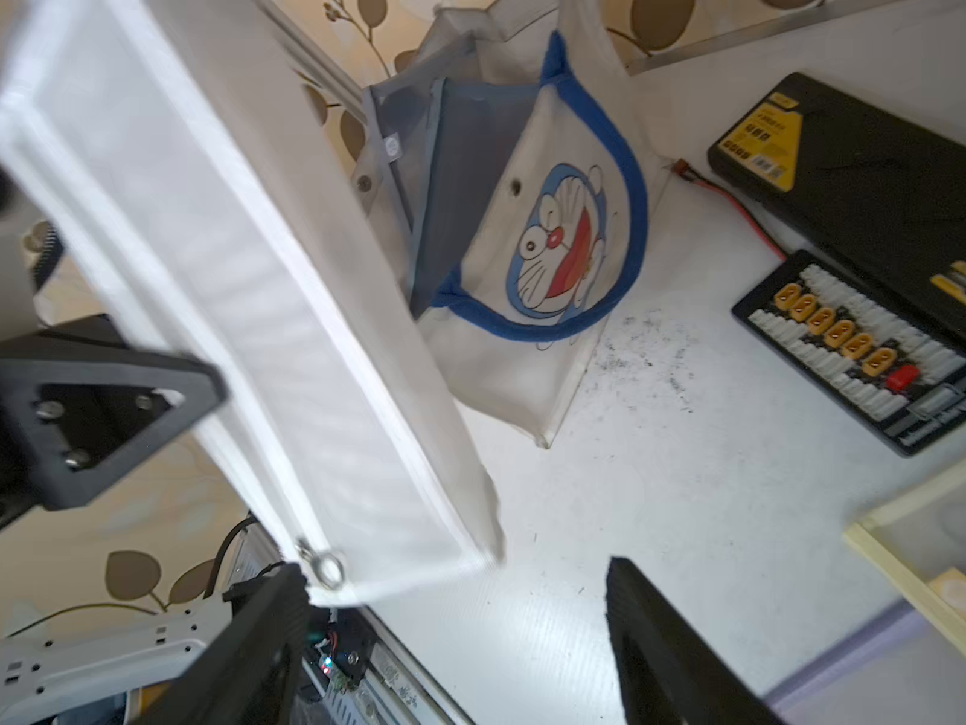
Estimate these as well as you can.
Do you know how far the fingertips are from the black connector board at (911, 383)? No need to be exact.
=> Around 35 centimetres to the black connector board at (911, 383).
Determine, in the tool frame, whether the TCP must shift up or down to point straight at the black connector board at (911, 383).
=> To aim directly at the black connector board at (911, 383), the end effector must shift, in its own frame, down.
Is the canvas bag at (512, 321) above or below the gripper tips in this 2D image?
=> The canvas bag at (512, 321) appears above the gripper tips in the 2D image.
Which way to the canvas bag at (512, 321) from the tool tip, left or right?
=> Confirmed: right.
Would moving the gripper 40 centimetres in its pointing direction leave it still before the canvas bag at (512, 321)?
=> no
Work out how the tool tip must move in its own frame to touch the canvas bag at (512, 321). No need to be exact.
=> The TCP reaches the canvas bag at (512, 321) after a tool-frame translation of 5 centimetres to the right, 3 centimetres down and 22 centimetres forward.
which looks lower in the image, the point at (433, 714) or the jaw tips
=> The point at (433, 714) is lower in the image.
